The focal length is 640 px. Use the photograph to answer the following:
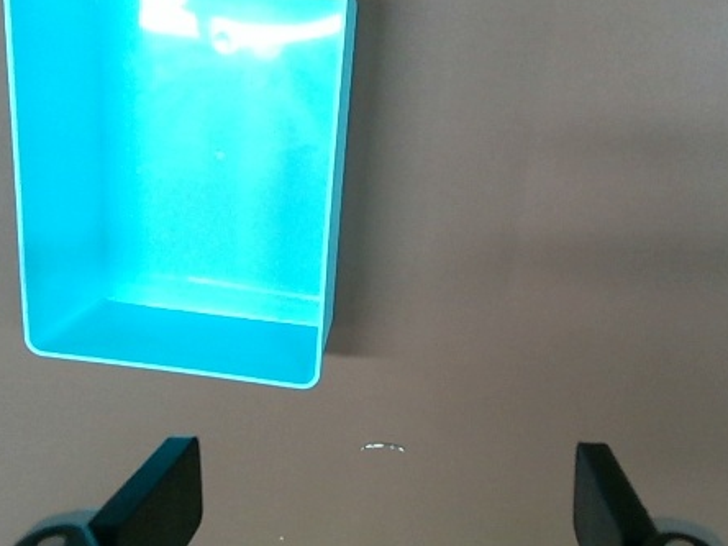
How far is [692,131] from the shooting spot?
0.51 meters

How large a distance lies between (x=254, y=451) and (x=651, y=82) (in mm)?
514

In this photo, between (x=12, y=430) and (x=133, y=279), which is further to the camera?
(x=12, y=430)

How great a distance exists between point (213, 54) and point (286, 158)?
0.10m

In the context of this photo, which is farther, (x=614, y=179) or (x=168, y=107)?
(x=168, y=107)

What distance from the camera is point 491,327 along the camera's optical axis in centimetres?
59.0

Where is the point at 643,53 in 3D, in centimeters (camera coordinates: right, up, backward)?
(23.1, 18.2, -49.6)

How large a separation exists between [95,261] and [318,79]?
10.46 inches

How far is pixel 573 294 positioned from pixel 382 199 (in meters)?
0.19

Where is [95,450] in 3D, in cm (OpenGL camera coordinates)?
(-27.3, -18.1, -69.0)

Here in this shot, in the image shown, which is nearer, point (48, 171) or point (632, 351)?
point (48, 171)

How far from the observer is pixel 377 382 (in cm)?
62.3

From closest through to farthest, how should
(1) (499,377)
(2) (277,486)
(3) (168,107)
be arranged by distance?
(3) (168,107)
(1) (499,377)
(2) (277,486)

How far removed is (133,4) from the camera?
1.780 feet

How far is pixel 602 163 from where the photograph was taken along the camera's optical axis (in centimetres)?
52.8

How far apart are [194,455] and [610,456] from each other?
0.316 ft

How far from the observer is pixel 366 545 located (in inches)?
26.96

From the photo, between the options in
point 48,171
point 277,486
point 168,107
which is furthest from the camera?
point 277,486

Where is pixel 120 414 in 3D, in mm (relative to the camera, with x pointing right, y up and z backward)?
(-242, -141, -672)

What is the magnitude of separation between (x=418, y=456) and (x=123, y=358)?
0.29 meters

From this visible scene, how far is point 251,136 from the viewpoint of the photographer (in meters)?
0.56

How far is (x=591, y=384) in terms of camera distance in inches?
23.38

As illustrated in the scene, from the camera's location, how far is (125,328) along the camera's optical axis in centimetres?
58.6
